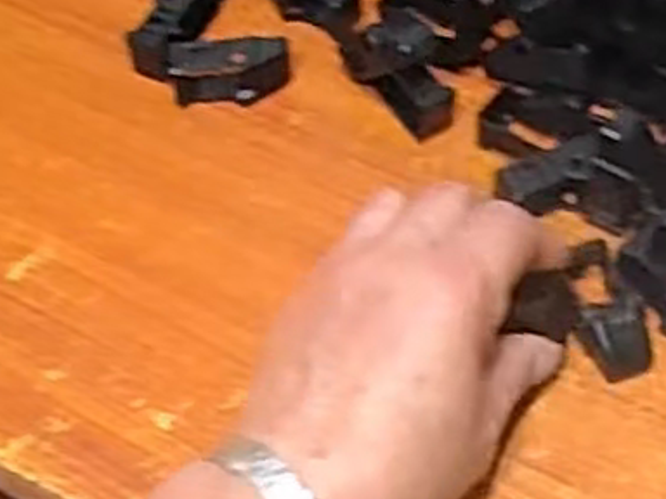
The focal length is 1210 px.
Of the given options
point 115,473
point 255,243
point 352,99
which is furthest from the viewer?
point 352,99

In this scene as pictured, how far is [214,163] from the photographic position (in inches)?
19.30

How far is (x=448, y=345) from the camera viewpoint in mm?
343

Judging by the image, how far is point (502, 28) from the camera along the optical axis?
51.1cm

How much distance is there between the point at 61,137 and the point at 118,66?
4.4cm

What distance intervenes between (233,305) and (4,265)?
95 mm

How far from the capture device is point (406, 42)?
479 mm

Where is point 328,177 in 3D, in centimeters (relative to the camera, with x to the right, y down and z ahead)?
(-0.2, -2.8, 48.4)

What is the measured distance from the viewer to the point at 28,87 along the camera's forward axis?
534 millimetres

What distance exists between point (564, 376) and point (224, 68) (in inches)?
7.52

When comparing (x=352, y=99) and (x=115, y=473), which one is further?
(x=352, y=99)

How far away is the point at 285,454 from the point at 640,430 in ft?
0.452

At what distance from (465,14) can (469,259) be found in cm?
20.2

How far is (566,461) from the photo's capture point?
40.2 centimetres

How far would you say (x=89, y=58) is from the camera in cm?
54.1

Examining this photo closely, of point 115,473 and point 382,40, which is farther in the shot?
point 382,40

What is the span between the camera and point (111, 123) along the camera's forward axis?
1.676 ft

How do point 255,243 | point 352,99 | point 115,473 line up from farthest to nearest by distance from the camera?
1. point 352,99
2. point 255,243
3. point 115,473

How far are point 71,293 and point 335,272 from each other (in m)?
0.133

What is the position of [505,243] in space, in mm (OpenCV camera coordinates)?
(53, -2, 369)

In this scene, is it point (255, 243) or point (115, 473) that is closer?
point (115, 473)

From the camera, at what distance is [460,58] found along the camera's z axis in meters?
0.512

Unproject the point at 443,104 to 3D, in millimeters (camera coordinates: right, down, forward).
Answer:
(44, -57, 480)
